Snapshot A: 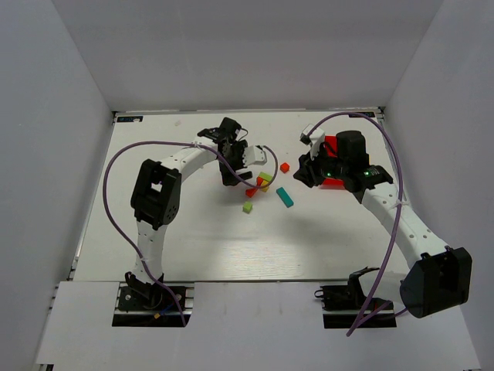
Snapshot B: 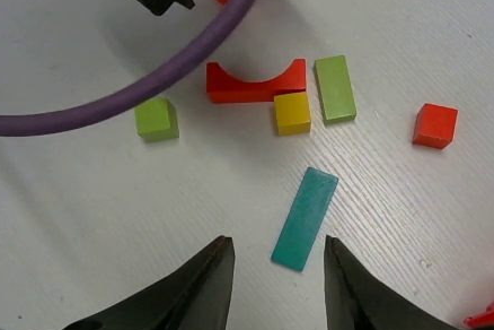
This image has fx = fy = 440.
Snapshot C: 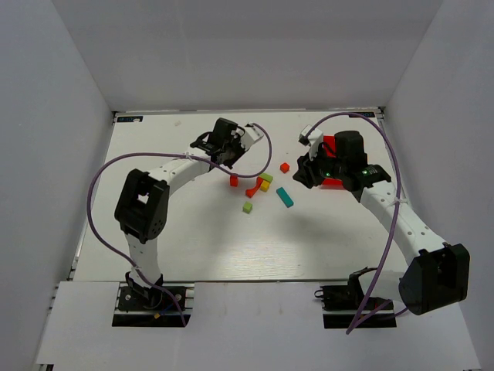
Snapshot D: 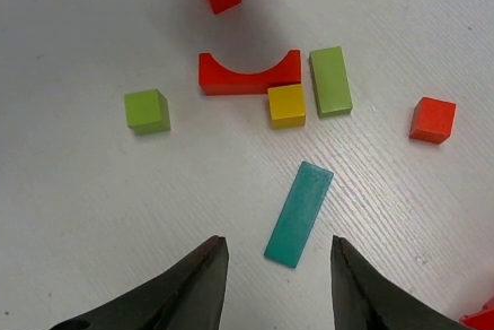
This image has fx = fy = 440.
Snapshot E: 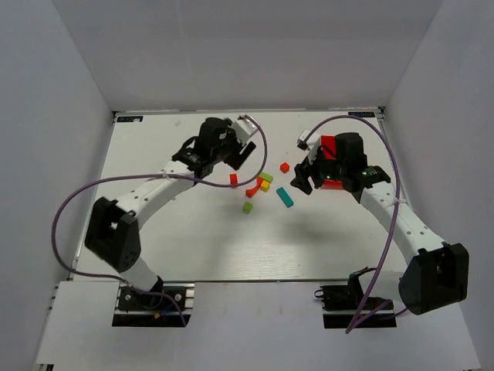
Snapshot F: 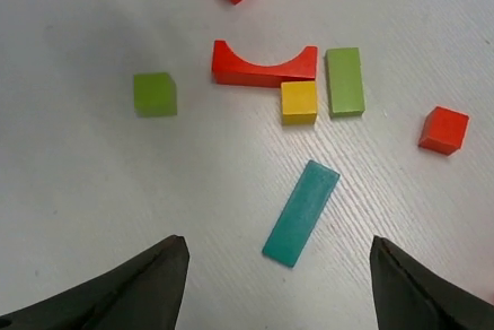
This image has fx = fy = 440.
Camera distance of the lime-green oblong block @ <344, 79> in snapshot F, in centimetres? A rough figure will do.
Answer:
33 centimetres
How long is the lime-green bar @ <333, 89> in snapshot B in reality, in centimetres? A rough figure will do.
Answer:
5 centimetres
